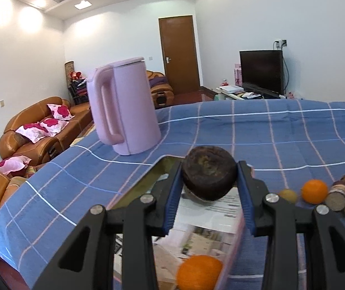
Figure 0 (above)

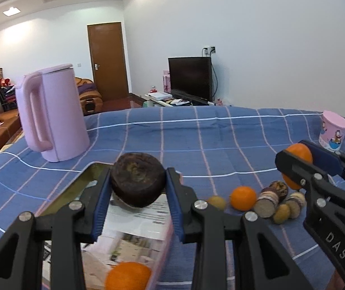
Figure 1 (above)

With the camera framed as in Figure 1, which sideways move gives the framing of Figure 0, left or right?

Left

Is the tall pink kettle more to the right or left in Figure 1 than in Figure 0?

Left

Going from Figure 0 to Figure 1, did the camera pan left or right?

Right

